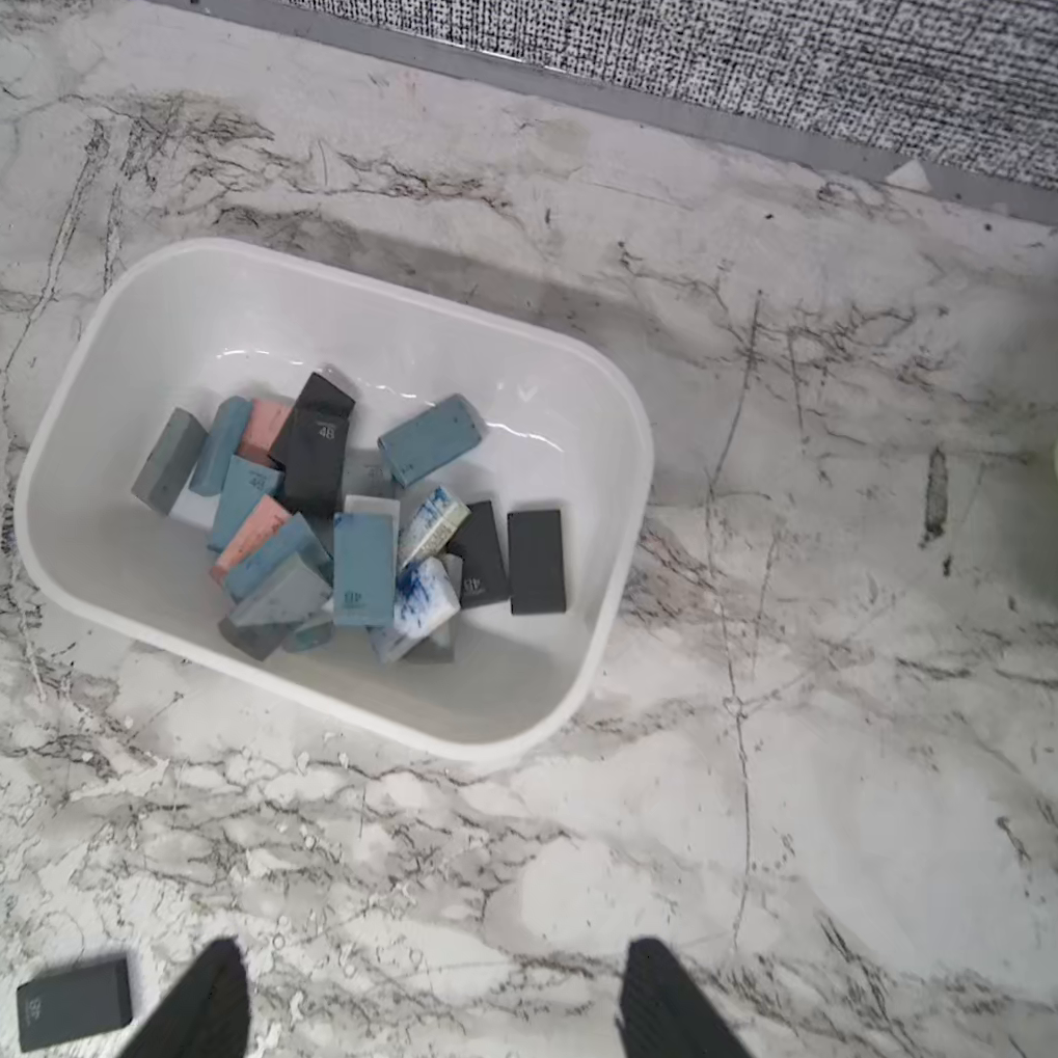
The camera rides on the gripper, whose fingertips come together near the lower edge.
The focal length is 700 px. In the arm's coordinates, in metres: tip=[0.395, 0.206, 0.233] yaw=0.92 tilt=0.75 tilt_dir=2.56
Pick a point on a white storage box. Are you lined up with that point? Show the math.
White storage box: pixel (328, 309)
Where the gripper would land if lowered vertically: (473, 864)
Offset right in the image ≈ -0.065 m
Offset up in the image ≈ 0.229 m
Image right, in the arm's axes = (cos(yaw), sin(yaw)) = (cos(0.92), sin(0.92)) = (0.606, 0.796)
Image up, in the arm's axes = (-sin(yaw), cos(yaw)) = (-0.796, 0.606)
Move = offset right · image right + offset up · image up = -0.065 · (0.606, 0.796) + 0.229 · (-0.796, 0.606) = (-0.222, 0.087) m
Target = tip + move = (0.395, 0.206) + (-0.222, 0.087) = (0.173, 0.293) m
Length of the move = √((-0.222)² + 0.087²) = 0.238 m
Lined up (within 0.02 m)? 0.238 ≥ 0.02, so no
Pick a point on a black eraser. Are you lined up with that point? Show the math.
Black eraser: pixel (74, 1002)
Where the gripper would land if lowered vertically: (473, 864)
Offset right in the image ≈ -0.174 m
Offset up in the image ≈ -0.054 m
Image right, in the arm's axes = (cos(yaw), sin(yaw)) = (cos(0.92), sin(0.92)) = (0.606, 0.796)
Image up, in the arm's axes = (-sin(yaw), cos(yaw)) = (-0.796, 0.606)
Move = offset right · image right + offset up · image up = -0.174 · (0.606, 0.796) + (-0.054) · (-0.796, 0.606) = (-0.062, -0.171) m
Target = tip + move = (0.395, 0.206) + (-0.062, -0.171) = (0.333, 0.035) m
Length of the move = √((-0.062)² + (-0.171)²) = 0.182 m
Lined up (within 0.02 m)? 0.182 ≥ 0.02, so no
